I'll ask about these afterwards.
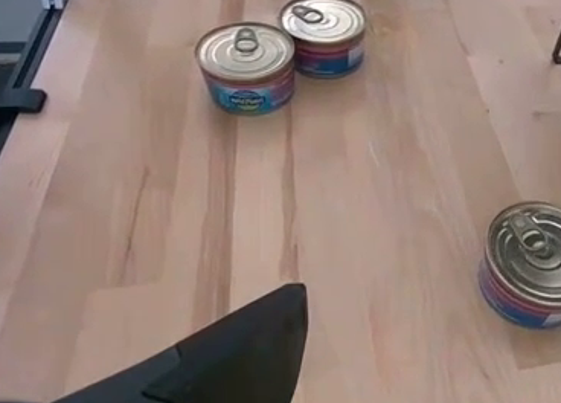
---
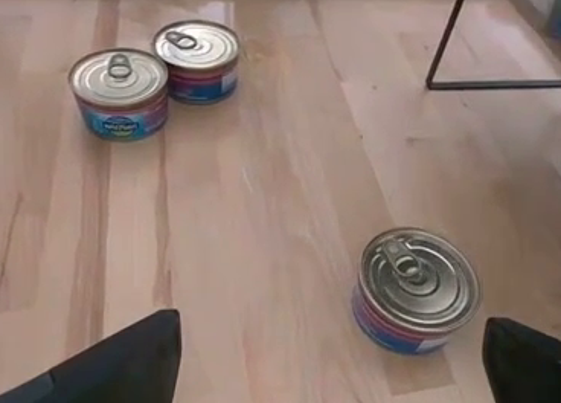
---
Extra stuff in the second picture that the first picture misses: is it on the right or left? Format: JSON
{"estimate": "right"}
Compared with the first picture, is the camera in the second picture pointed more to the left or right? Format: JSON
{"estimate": "right"}
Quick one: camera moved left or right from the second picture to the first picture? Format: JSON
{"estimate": "left"}
